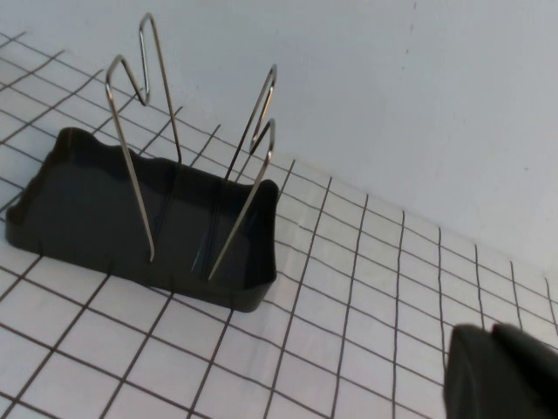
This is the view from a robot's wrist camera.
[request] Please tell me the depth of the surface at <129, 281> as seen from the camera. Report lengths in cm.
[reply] 40.8 cm
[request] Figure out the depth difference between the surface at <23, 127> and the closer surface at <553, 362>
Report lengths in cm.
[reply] 39.7 cm
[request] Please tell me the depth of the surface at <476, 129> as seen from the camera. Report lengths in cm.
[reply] 57.3 cm
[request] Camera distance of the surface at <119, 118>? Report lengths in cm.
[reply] 56.0 cm
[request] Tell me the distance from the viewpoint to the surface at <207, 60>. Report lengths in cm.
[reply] 59.0 cm
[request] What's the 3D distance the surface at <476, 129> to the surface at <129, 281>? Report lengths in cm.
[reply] 39.5 cm
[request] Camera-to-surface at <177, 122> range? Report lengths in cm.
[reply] 59.2 cm
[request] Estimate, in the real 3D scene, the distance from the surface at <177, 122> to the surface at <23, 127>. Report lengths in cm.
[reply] 15.9 cm
